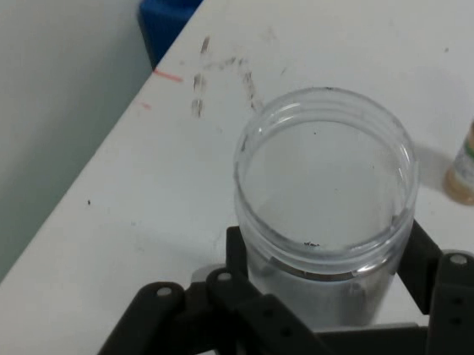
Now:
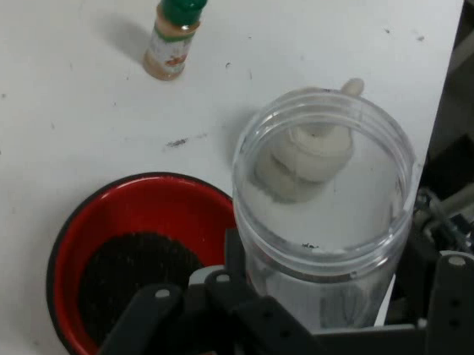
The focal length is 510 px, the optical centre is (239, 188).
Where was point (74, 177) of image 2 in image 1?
hidden
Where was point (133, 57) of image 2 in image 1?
[429, 186]
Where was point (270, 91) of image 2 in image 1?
out of view
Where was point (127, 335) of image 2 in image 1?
on the gripper
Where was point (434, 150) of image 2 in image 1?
out of view
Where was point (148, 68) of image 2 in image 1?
[451, 194]
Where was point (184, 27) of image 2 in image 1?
out of view
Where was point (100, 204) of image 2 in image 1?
out of view
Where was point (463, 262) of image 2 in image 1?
on the gripper
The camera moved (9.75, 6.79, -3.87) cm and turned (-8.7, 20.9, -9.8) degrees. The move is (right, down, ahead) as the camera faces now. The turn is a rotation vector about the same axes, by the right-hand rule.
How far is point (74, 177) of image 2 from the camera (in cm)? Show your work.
Same point in image 1: hidden, so can't triangulate
Estimated depth: about 41.1 cm
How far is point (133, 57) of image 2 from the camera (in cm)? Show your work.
Same point in image 1: (429, 186)
Lens distortion: small
Without the rotation = (429, 186) rotated by (8.7, -20.9, 9.8) degrees = (240, 125)
Shift in x = 240 - 133 = 107 px
Pixels from centre = 240 - 239 = 1 px
Depth = (focal length * move right - pixels from centre * move ahead) / shift = (510 * 9.75 - 1 * (-3.87)) / 107 = (4972.5 - (-3.87)) / 107 = 4976.37 / 107 = 46.5 cm
